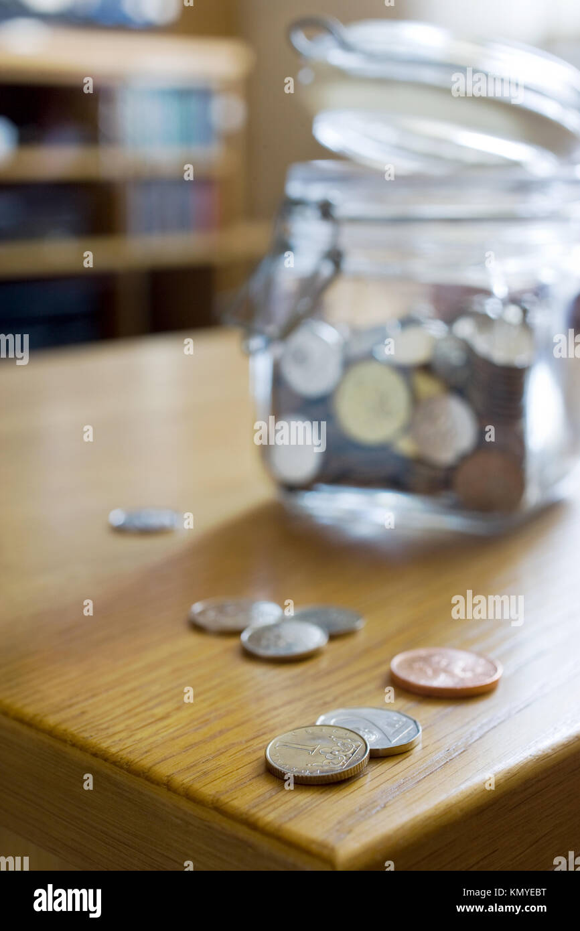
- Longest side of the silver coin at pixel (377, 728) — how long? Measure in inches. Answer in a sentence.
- The true length of the silver coin at pixel (377, 728), not its pixel size, is 0.9 inches.
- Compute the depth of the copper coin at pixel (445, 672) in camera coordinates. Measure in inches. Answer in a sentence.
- The camera depth at the copper coin at pixel (445, 672) is 15.7 inches.
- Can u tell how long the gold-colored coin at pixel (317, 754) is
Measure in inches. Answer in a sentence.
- The physical length of the gold-colored coin at pixel (317, 754) comes to roughly 0.9 inches.
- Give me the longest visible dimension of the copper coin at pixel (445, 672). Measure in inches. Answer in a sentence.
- Measured along its longest side, the copper coin at pixel (445, 672) is about 1.0 inches.
